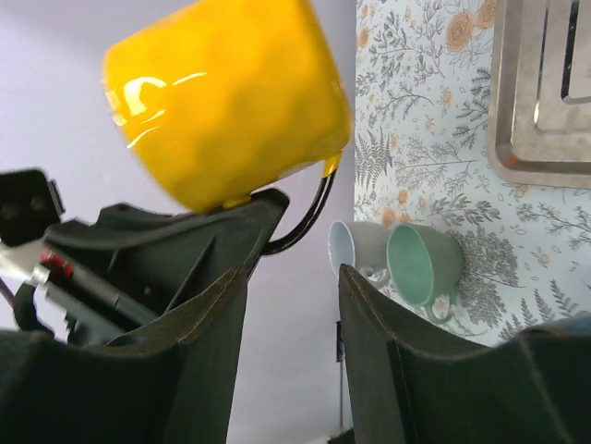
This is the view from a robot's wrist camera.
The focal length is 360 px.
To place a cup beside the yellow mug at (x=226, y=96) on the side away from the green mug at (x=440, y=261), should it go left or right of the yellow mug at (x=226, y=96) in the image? left
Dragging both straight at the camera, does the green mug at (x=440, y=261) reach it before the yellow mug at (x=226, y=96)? no
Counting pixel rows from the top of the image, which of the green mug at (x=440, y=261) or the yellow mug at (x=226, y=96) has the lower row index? the yellow mug
